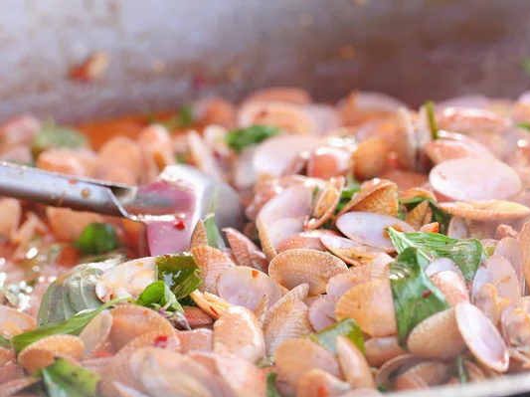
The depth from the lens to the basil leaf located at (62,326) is 0.407 m.
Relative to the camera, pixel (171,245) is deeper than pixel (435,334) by 0.117 m.
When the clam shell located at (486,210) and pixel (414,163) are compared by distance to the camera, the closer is the clam shell located at (486,210).
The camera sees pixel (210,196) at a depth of 0.541 m.
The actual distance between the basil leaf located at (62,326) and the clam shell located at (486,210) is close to 0.205 m.
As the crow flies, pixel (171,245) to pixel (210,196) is 0.054 m.
